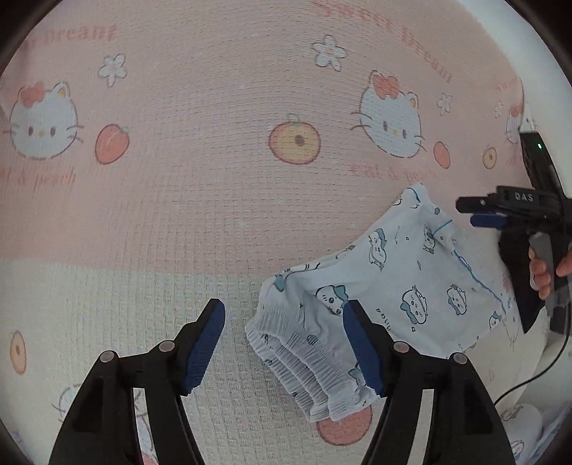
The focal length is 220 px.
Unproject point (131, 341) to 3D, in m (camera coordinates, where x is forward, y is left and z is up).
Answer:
(0.145, 0.133, -0.086)

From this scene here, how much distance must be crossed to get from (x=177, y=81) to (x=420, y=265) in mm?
375

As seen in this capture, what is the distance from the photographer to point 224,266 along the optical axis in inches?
7.69

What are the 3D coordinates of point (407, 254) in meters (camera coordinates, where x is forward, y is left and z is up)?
(0.233, -0.146, -0.014)

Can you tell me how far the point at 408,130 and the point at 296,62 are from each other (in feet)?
0.745

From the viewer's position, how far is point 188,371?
0.063 m

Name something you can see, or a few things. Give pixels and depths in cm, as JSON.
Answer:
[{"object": "blanket", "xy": [178, 214], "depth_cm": 21.0}, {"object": "printed shorts", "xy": [385, 285], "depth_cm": 21.1}]

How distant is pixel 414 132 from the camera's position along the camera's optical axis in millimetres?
316

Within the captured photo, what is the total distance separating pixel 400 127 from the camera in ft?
0.983

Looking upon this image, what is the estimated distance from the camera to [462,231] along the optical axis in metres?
0.275

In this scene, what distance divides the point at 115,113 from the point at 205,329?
0.994 ft

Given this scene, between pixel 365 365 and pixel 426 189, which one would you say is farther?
pixel 426 189

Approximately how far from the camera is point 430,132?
0.329 meters

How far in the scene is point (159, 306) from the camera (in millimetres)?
166

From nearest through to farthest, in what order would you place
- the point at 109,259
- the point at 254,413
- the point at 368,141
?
the point at 254,413 < the point at 109,259 < the point at 368,141

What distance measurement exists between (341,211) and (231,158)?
0.143 meters

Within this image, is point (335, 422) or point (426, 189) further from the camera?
point (426, 189)

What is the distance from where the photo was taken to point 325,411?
13.7 cm
